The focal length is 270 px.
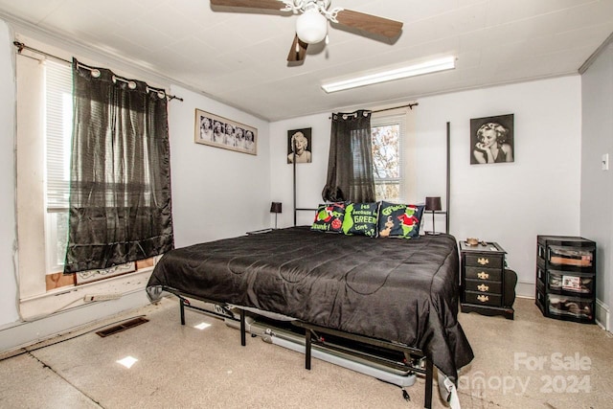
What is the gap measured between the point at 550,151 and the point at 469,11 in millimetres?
2137

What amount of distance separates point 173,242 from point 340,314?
2.40 metres

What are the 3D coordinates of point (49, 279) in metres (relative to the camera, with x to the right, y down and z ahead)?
(-2.20, 0.64, 2.34)

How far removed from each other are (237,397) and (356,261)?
1.11 meters

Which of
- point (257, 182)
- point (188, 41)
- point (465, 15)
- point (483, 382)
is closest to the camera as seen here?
point (483, 382)

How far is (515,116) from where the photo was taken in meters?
3.32

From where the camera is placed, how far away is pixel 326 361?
1911mm

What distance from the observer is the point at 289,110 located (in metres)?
4.48

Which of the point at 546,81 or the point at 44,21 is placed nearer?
the point at 44,21

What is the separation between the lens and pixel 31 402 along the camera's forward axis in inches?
61.3

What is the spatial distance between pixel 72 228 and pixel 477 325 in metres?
3.72

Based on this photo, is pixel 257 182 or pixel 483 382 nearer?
pixel 483 382

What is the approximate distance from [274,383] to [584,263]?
2963 millimetres

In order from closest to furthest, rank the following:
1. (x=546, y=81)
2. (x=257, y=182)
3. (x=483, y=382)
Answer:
(x=483, y=382) < (x=546, y=81) < (x=257, y=182)

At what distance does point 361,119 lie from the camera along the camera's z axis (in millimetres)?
4066

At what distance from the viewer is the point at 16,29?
2.16 metres

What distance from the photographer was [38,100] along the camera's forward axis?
7.44 feet

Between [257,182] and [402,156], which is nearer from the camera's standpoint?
[402,156]

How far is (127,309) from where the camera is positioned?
286 centimetres

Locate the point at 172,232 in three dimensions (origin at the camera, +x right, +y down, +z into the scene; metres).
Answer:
(-1.56, 0.32, 3.20)

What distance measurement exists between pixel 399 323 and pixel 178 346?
5.70 ft

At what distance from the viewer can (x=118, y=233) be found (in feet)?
8.75

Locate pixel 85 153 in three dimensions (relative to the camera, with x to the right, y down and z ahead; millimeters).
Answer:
(-1984, -456, 2465)
